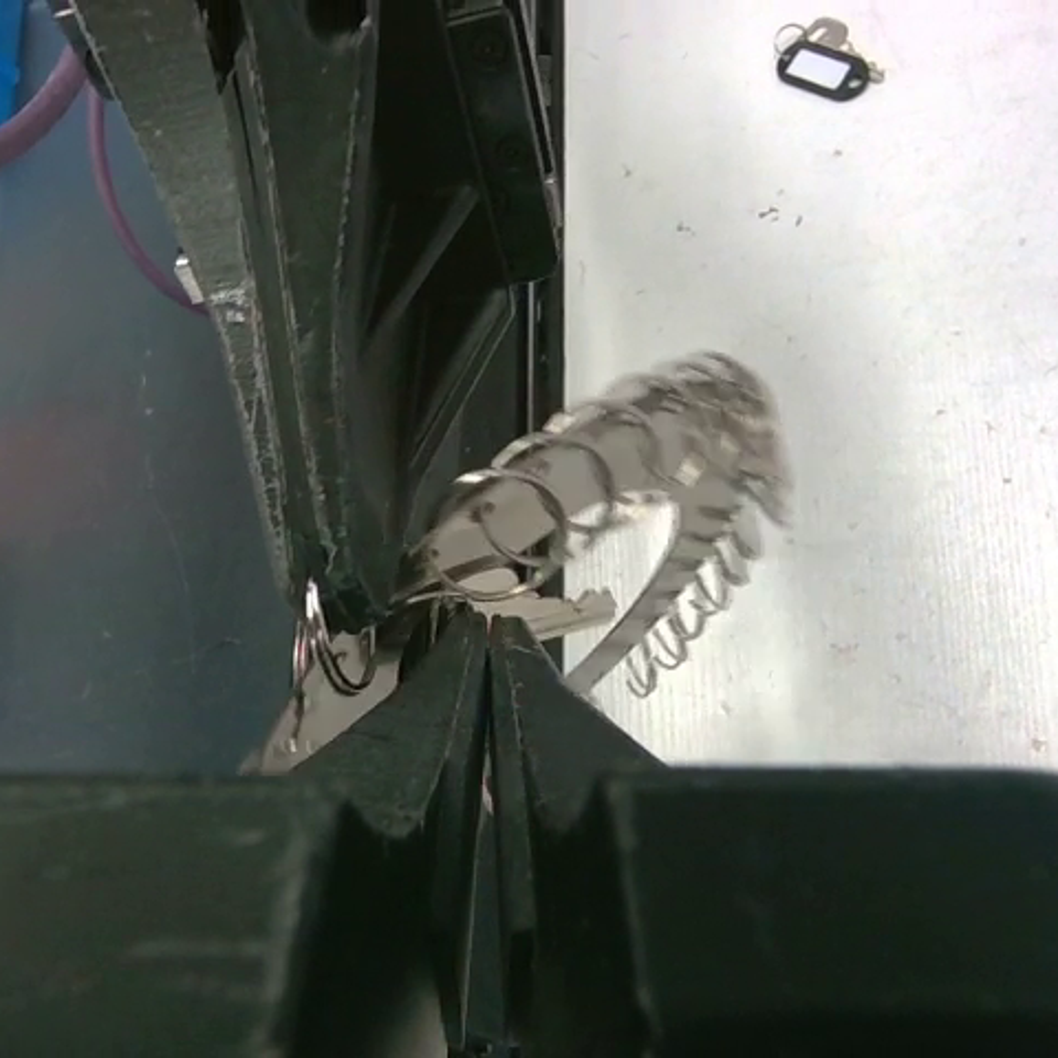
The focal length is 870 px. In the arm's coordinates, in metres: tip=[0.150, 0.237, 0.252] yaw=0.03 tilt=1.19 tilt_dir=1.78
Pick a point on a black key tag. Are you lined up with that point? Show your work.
Black key tag: at (814, 67)
Where the gripper would land if lowered straight down: (487, 635)
Offset right in the image ≈ 0.064 m
Offset up in the image ≈ 0.322 m
Image right, in the arm's axes = (cos(yaw), sin(yaw)) = (cos(0.03), sin(0.03)) = (1.000, 0.030)
Image up, in the arm's axes = (-sin(yaw), cos(yaw)) = (-0.030, 1.000)
Move = offset right × image right + offset up × image up = 0.064 × (1.000, 0.030) + 0.322 × (-0.030, 1.000) = (0.054, 0.324) m
Goal = tip + move = (0.150, 0.237) + (0.054, 0.324) = (0.204, 0.561) m
Distance to move = √(0.054² + 0.324²) = 0.328 m
Lined up (within 0.02 m)? 0.328 ≥ 0.02, so no
